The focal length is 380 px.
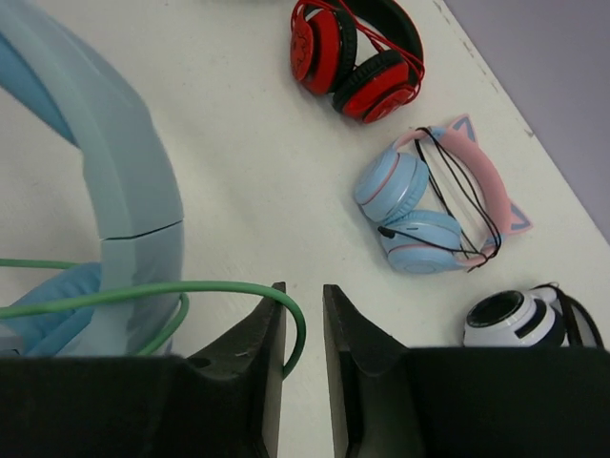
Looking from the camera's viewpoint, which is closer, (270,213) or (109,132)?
(109,132)

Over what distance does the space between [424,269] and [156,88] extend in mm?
348

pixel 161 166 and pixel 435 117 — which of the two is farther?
pixel 435 117

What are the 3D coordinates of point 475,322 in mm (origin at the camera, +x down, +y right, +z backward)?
(98, 180, -406)

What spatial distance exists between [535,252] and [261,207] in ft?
1.221

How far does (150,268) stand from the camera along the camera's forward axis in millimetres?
122

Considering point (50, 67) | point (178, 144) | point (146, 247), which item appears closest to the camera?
point (50, 67)

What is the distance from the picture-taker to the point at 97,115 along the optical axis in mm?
104

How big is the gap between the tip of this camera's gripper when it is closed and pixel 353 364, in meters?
0.077

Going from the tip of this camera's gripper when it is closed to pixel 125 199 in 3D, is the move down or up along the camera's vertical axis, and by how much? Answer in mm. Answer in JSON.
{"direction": "up", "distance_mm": 33}

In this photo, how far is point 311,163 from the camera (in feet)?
1.432

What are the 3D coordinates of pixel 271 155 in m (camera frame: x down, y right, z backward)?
(-0.087, -0.044, -0.425)

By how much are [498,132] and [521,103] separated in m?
0.063

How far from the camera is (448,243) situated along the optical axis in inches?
14.90

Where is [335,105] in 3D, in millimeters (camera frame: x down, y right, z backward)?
(-146, 30, -432)

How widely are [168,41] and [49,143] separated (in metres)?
0.169

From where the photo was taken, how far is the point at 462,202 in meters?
0.481

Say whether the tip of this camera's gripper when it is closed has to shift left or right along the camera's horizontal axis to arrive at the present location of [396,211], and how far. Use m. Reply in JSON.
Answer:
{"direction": "right", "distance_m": 0.090}

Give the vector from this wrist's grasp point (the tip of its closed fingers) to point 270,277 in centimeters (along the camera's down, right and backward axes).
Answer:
(2.5, -4.0, -24.7)

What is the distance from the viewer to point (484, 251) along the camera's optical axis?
441 millimetres

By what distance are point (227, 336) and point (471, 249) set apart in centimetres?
43.8

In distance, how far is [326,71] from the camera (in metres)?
0.395

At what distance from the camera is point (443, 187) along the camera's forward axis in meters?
0.478

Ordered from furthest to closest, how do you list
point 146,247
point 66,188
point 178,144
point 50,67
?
point 178,144, point 66,188, point 146,247, point 50,67

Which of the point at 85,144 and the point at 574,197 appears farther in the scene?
the point at 574,197

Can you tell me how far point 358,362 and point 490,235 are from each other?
0.449 m

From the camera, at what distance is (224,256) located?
387 millimetres
